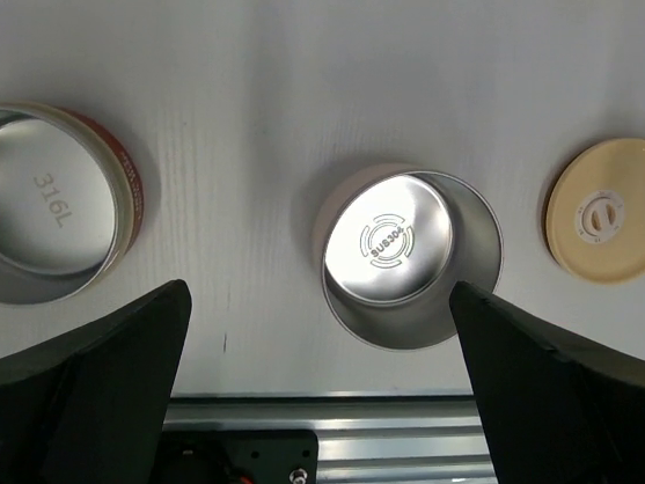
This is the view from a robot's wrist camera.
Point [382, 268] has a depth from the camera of 13.2 inches.
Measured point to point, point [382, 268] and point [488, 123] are 5.1 inches apart.
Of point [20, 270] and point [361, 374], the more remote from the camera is point [361, 374].
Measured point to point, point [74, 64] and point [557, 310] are 15.5 inches apart.
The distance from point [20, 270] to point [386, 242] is 9.7 inches.
